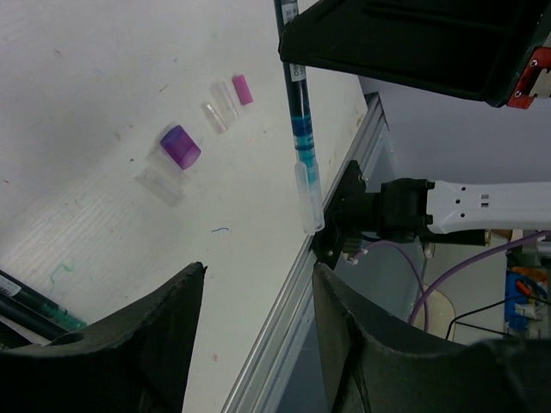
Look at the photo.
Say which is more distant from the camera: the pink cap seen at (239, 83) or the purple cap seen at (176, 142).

It would be the pink cap.

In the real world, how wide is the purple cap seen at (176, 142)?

34mm

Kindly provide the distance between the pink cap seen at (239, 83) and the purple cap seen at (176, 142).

Around 116mm, point to point.

